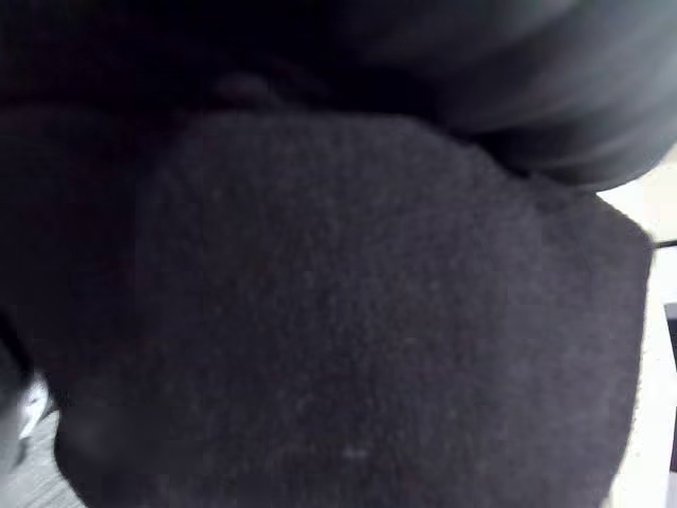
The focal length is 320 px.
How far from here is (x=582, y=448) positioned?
0.245 feet

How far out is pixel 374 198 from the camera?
0.214 feet

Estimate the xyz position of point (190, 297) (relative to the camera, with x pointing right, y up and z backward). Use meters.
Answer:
(-0.031, -0.007, -0.063)

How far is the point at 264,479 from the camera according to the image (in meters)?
0.063

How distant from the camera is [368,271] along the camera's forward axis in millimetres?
64

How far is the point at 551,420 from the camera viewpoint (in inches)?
2.82

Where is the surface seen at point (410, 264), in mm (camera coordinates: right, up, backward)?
(13, 0, -65)

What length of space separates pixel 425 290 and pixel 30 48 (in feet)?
0.298

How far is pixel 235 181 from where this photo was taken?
0.064m

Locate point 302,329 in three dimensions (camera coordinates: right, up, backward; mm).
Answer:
(-9, -13, -62)

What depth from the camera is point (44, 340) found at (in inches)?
2.70

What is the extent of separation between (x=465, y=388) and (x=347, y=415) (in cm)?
2.5

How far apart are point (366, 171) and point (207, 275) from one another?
0.124 feet

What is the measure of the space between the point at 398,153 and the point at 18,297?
0.086 m

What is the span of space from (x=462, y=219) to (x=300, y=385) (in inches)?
1.85

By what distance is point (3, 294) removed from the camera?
6.7 cm

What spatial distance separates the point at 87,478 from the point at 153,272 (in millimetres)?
56

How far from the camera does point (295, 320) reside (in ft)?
0.204
